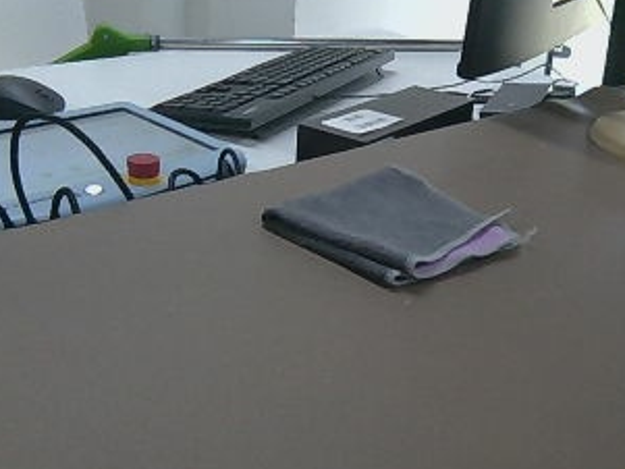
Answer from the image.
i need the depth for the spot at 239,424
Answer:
41.8cm
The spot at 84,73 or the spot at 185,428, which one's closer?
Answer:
the spot at 185,428
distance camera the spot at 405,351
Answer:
48.2cm
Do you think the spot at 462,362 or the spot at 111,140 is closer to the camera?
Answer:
the spot at 462,362
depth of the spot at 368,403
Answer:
43.7cm
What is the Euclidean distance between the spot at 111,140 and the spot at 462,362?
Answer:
59.2cm
